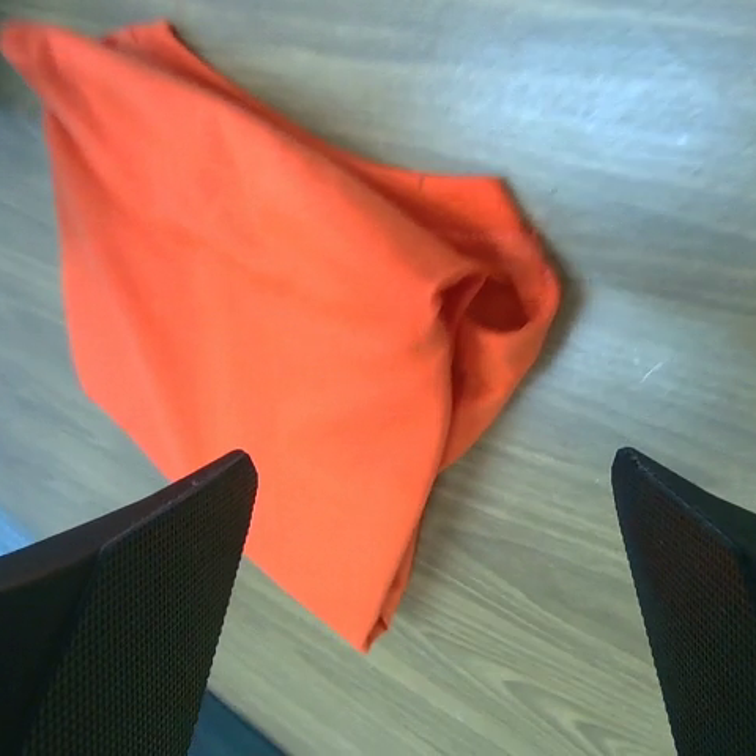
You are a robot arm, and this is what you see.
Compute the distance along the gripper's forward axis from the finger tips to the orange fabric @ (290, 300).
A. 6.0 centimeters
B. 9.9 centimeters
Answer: B.
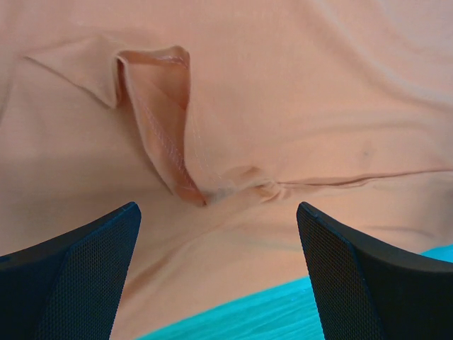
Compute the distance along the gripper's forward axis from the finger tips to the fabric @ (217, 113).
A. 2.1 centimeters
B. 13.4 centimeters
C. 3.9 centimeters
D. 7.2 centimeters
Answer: D.
